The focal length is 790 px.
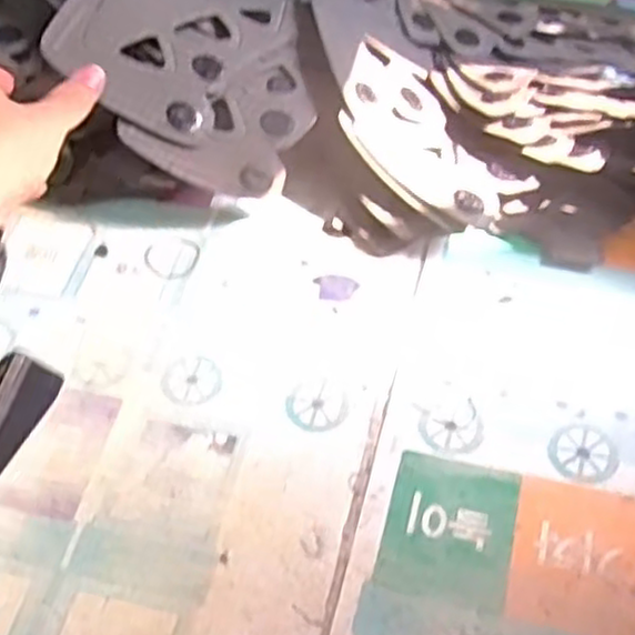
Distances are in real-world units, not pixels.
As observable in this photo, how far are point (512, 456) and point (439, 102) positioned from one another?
28.5 cm

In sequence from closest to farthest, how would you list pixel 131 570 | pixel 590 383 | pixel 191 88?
pixel 131 570
pixel 590 383
pixel 191 88

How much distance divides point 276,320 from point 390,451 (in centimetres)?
12.4

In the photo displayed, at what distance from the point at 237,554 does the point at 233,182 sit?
26.5cm

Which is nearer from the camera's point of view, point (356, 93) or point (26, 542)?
point (26, 542)

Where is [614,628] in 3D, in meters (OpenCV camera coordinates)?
(0.157, 0.165, 0.413)

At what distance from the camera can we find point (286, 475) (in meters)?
0.474

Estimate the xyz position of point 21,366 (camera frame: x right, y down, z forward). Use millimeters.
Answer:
(-141, 24, 378)

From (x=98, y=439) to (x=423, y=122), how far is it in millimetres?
327

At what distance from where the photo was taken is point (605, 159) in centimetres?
56.4

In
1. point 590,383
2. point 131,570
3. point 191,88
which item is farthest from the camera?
point 191,88

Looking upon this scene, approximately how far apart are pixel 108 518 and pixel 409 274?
0.262 meters

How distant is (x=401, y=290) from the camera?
561mm

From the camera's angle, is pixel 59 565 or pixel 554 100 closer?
pixel 59 565

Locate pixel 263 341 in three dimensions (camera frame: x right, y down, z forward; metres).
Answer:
(-0.036, 0.016, 0.535)

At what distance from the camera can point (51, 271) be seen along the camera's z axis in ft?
1.916

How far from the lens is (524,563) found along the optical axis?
0.436 meters

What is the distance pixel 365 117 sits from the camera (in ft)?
1.881

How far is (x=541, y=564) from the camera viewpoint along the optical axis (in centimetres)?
43.5

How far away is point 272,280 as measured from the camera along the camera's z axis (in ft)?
1.862

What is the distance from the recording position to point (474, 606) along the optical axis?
424 mm

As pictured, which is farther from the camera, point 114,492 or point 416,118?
point 416,118

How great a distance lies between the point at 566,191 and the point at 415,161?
0.117 meters
